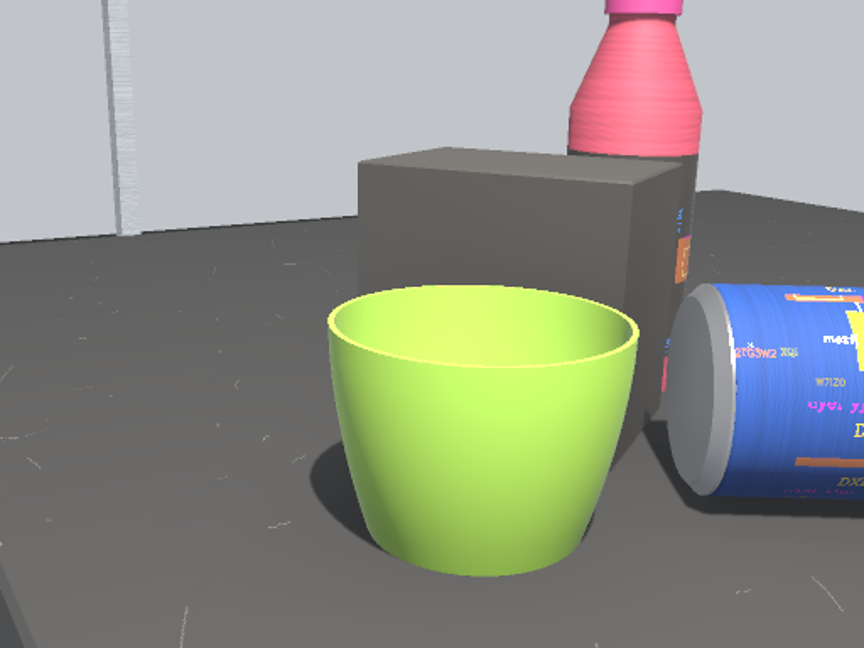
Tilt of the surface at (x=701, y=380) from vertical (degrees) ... 0
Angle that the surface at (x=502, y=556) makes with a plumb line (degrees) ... 17
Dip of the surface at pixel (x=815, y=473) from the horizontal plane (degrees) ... 63
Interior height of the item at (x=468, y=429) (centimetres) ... 5.3
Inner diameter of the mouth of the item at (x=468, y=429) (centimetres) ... 8.2
